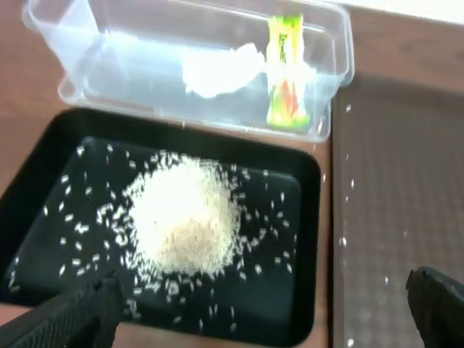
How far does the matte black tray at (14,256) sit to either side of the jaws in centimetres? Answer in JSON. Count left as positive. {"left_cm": 21.6}
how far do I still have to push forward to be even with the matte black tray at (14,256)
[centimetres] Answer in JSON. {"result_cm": 14.0}
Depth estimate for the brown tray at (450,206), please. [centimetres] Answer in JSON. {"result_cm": 36.8}
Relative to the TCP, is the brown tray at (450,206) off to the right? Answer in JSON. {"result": true}
